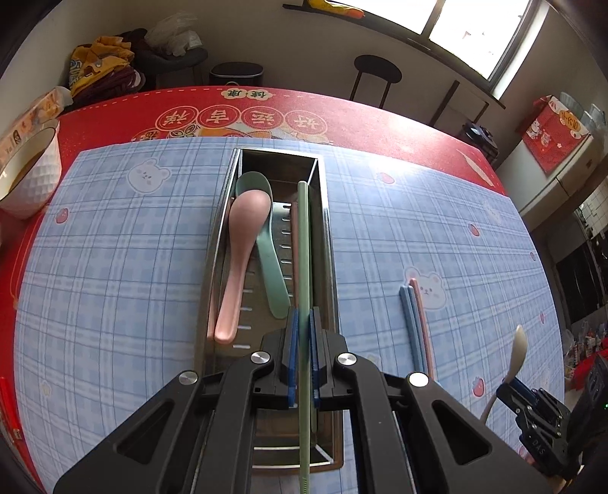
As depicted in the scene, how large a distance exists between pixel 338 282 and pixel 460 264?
7.61 inches

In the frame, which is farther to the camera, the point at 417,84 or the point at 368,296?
the point at 417,84

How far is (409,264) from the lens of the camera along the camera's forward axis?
0.25 metres

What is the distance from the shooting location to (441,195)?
336mm

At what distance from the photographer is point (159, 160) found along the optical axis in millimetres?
244

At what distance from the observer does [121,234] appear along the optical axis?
0.620 ft

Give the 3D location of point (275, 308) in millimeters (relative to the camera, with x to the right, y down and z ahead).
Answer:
(-22, 46, 187)

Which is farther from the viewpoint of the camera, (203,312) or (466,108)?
(466,108)

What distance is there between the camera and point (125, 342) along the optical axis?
0.15 metres

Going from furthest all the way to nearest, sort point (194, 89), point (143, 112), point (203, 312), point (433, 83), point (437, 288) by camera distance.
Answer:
point (433, 83), point (194, 89), point (143, 112), point (437, 288), point (203, 312)

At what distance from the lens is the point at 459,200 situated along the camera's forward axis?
1.143ft

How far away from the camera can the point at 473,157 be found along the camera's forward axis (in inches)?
19.28

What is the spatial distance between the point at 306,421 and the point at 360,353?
0.10m

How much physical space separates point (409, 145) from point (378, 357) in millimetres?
398

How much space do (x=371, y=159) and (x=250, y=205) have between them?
0.23 m

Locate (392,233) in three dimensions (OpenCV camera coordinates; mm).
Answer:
(108, -23, 265)

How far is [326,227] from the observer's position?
0.20 m

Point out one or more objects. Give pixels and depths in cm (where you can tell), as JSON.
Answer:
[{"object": "pale green chopstick", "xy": [303, 247]}, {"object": "mint green spoon", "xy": [266, 243], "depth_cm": 19.9}, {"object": "pink spoon", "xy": [239, 258], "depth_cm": 19.3}, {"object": "blue plaid mat", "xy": [114, 247], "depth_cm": 18.1}, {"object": "long metal utensil tray", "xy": [326, 243], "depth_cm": 18.8}]
